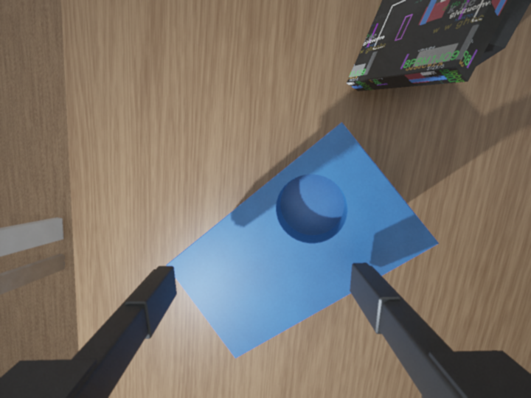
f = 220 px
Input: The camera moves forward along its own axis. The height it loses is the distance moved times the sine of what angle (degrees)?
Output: 75
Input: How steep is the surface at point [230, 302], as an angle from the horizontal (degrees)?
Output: 0
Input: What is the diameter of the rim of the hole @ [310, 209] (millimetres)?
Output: 38
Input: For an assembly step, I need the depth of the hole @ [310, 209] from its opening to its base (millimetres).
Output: 15
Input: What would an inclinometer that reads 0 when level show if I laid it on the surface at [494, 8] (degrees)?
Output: 39
